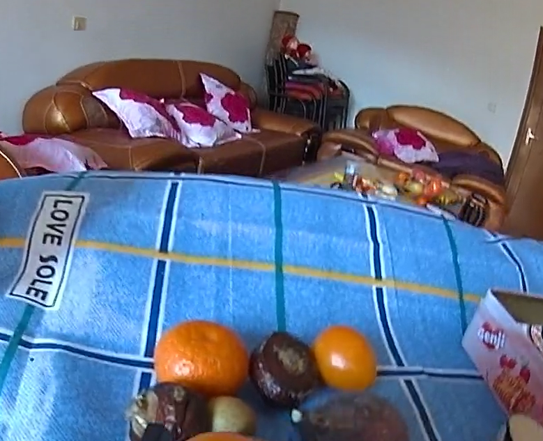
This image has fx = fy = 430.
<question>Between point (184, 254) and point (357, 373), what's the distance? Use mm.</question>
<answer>138</answer>
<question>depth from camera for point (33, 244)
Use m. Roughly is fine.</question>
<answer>0.26</answer>
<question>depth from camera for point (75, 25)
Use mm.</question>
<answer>2268</answer>
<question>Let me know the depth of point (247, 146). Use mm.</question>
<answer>2665</answer>
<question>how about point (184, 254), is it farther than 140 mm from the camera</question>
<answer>yes</answer>
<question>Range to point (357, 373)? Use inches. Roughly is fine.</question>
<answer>9</answer>
